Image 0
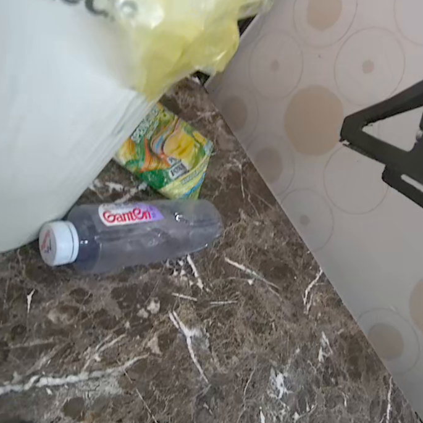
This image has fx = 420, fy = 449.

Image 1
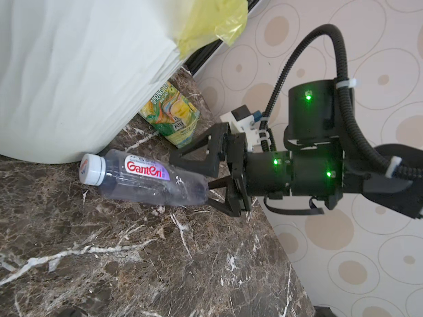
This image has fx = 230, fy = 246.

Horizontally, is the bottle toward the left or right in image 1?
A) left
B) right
A
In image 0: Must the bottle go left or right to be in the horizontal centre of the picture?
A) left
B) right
B
